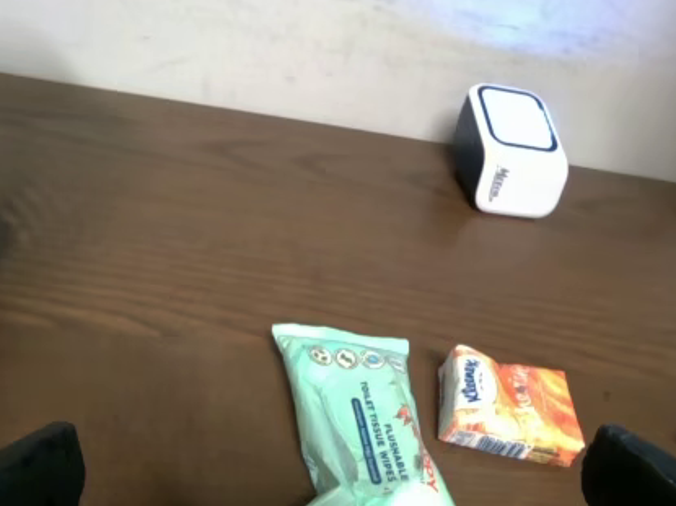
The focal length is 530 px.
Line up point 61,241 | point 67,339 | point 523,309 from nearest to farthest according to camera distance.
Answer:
1. point 67,339
2. point 61,241
3. point 523,309

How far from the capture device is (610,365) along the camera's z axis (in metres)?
0.376

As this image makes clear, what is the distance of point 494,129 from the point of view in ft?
1.658

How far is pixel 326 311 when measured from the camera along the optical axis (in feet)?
1.187

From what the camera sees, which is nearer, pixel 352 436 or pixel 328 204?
pixel 352 436

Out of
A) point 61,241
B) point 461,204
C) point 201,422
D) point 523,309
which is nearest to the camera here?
point 201,422

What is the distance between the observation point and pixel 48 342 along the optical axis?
29.4cm

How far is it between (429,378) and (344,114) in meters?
0.374

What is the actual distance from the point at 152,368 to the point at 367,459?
13.2 cm

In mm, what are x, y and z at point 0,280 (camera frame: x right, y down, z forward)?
(-210, 17, 323)

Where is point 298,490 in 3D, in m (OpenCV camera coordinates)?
(-0.019, 0.116, 0.255)

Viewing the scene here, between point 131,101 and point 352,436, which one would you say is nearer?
point 352,436

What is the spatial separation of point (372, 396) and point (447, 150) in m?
0.412

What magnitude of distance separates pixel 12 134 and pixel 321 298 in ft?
1.048

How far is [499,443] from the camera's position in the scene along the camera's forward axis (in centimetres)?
28.5

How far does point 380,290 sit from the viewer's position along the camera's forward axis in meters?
0.392

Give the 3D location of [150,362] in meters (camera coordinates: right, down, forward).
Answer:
(-0.107, 0.062, 0.298)

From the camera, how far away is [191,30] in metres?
0.547

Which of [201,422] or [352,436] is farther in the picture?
[201,422]

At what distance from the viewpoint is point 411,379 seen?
0.327 meters

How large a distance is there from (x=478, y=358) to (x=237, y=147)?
1.074 feet

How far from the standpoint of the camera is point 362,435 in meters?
0.256

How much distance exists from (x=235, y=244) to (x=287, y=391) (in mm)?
139
